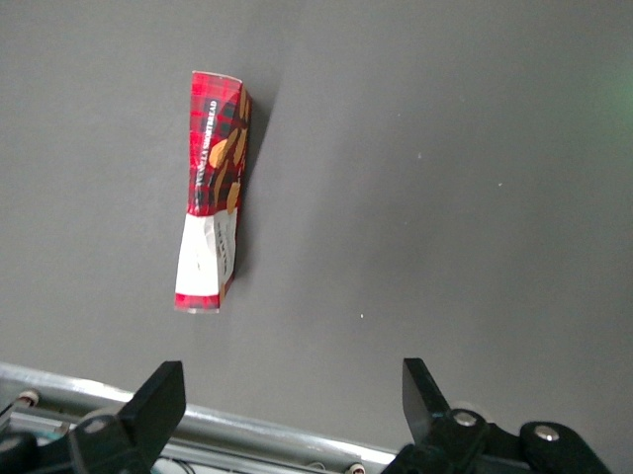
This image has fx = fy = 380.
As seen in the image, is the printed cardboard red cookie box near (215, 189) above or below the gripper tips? In the image, the printed cardboard red cookie box near (215, 189) is above the gripper tips.
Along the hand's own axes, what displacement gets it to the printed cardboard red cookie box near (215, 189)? Go 8.1 cm left, 6.9 cm up and 19.8 cm forward.
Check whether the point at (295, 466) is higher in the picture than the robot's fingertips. No.
